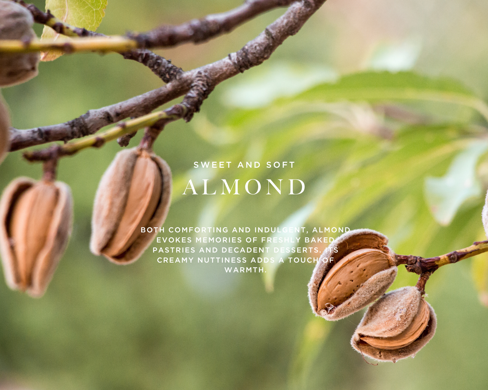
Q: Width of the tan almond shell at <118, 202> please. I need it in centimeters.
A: 2.4
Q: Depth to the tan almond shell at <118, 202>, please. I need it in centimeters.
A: 21.3
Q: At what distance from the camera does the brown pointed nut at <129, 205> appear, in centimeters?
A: 21.5
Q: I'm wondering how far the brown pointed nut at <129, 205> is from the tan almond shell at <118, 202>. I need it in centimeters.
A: 0.4
